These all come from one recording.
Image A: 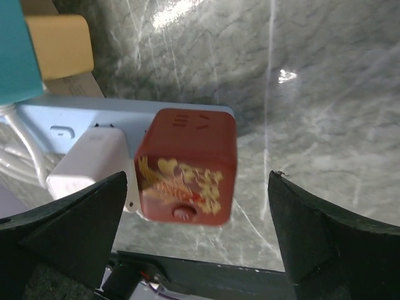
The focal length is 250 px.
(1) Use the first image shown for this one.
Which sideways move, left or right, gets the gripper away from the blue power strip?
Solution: right
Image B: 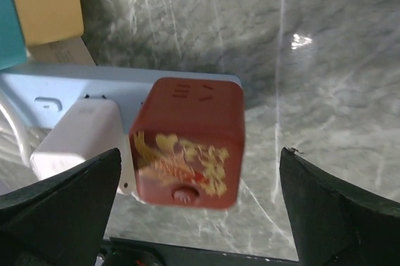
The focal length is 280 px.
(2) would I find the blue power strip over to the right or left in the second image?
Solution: left
